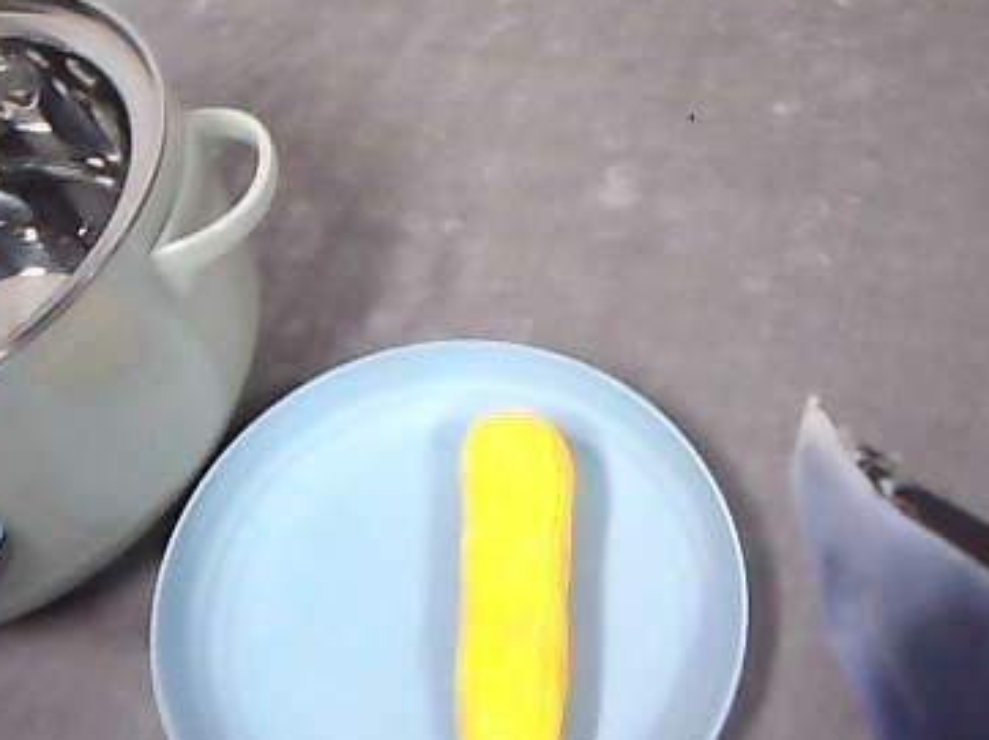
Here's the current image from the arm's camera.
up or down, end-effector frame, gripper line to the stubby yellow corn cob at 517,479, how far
Down by 6.1 inches
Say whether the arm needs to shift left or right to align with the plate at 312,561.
Left
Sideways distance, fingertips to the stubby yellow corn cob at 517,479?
Right by 1.8 inches
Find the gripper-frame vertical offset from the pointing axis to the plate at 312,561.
Down by 7.9 inches
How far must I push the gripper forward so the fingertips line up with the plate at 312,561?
10.0 inches
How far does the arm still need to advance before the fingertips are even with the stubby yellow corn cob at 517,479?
9.4 inches
